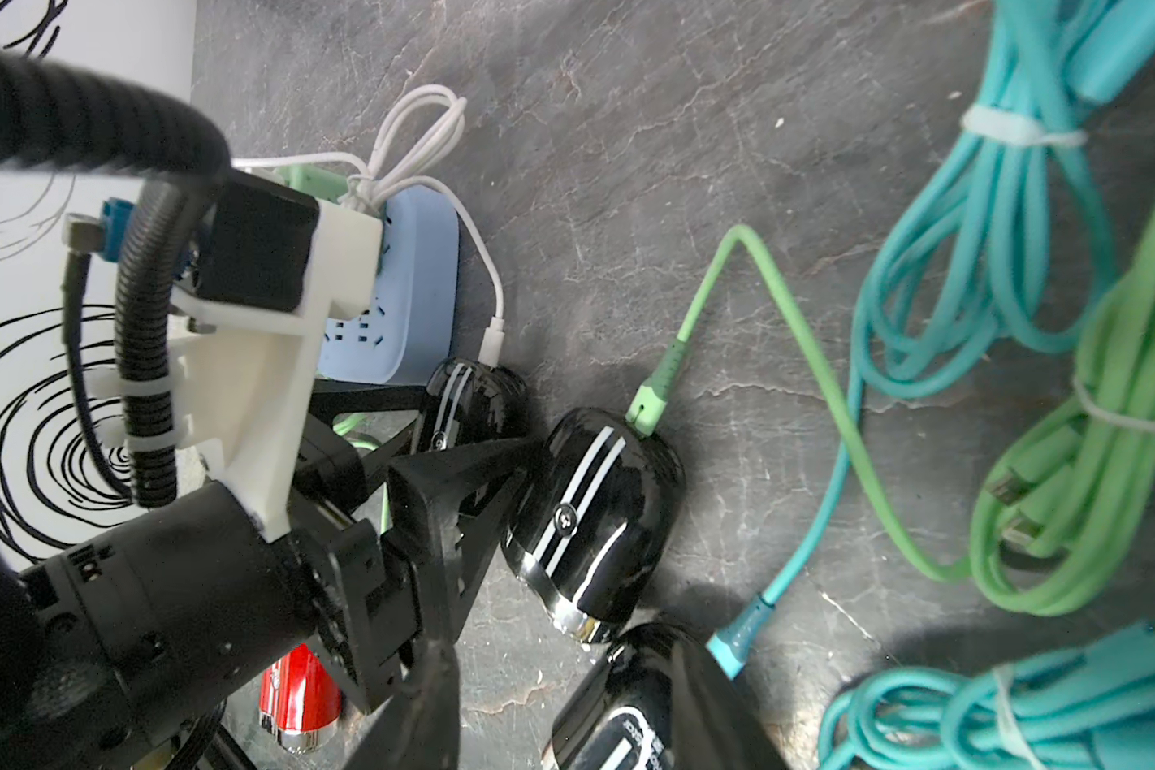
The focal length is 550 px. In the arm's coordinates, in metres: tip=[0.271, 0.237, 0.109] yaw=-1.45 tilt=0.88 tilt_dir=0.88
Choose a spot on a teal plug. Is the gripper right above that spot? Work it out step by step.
Teal plug: pixel (733, 642)
Where the gripper would land: (771, 570)
Error right in the image ≈ -0.007 m
Error up in the image ≈ -0.018 m
Image right, in the arm's axes = (cos(yaw), sin(yaw)) = (cos(-1.45), sin(-1.45)) = (0.121, -0.993)
Image up, in the arm's axes = (-sin(yaw), cos(yaw)) = (0.993, 0.121)
Move = error right × image right + error up × image up = -0.007 × (0.121, -0.993) + (-0.018) × (0.993, 0.121) = (-0.019, 0.005) m
Goal = tip + move = (0.271, 0.237) + (-0.019, 0.005) = (0.252, 0.242) m
Length of the move = √((-0.019)² + 0.005²) = 0.01965 m
Lined up (within 0.02 m)? 0.01965 < 0.02, so yes
